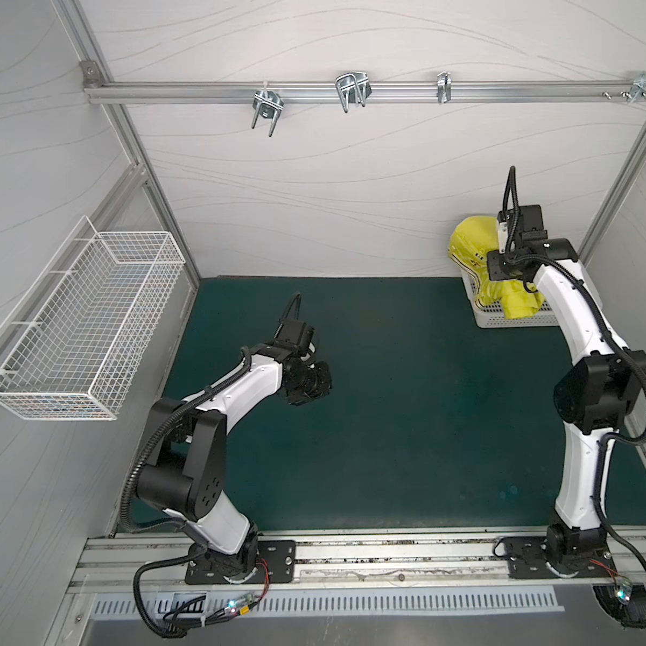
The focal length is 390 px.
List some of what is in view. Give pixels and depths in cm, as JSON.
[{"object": "horizontal aluminium top rail", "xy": [337, 92], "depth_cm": 68.5}]
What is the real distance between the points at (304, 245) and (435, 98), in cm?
53.3
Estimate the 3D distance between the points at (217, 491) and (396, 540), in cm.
44.6
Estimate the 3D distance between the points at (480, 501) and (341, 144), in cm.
85.8
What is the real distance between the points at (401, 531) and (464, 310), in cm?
56.7
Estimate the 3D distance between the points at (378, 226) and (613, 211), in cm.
63.0
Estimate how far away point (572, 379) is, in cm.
57.3
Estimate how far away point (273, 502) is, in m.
0.825
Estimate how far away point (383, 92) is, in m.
0.806
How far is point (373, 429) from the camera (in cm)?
93.2
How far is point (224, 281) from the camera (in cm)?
125.3
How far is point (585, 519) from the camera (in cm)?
64.4
